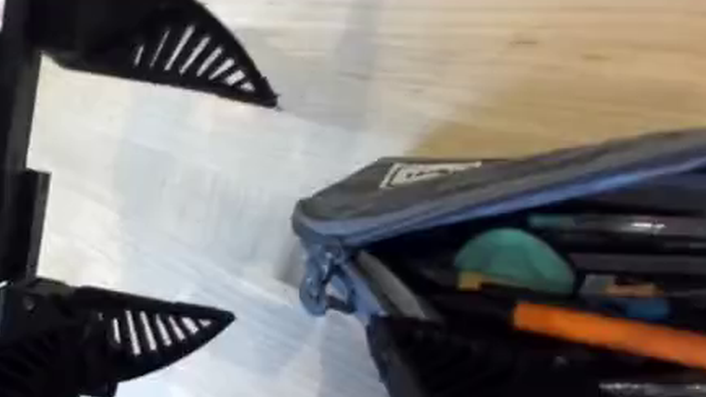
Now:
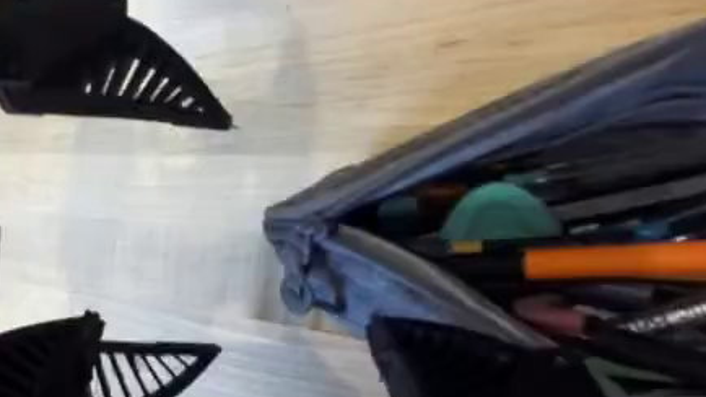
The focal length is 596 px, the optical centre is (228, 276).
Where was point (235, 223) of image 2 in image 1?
[278, 184]
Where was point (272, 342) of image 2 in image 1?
[293, 307]
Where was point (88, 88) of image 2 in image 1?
[137, 60]
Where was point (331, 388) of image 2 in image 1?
[337, 362]
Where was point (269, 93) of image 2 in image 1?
[333, 56]
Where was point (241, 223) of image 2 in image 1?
[284, 185]
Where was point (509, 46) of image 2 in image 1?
[584, 60]
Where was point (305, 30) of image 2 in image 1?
out of view
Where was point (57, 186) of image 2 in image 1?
[120, 108]
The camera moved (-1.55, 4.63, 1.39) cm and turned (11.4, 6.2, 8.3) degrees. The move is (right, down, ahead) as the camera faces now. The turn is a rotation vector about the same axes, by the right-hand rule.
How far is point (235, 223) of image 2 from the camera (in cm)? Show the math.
In image 1: (278, 184)
Lens distortion: small
With the camera's turn undone = (278, 184) rotated by (-11.4, -6.2, -8.3) degrees = (208, 302)
Shift in y = 302 - 223 = 79 px
Pixels from centre = 302 - 276 = 26 px
Depth = (focal length · move down - pixels from centre · move ahead) / shift = (596 · 4.63 - 26 · 1.39) / 79 = (2759.48 - 36.14) / 79 = 2723.34 / 79 = 34.5 cm
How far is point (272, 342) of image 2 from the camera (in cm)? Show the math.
In image 1: (293, 307)
Lens distortion: small
With the camera's turn undone = (293, 307) rotated by (-11.4, -6.2, -8.3) degrees = (242, 423)
Shift in y = 423 - 342 = 81 px
Pixels from centre = 423 - 276 = 147 px
Depth = (focal length · move down - pixels from centre · move ahead) / shift = (596 · 4.63 - 147 · 1.39) / 81 = (2759.48 - 204.33) / 81 = 2555.15 / 81 = 31.5 cm
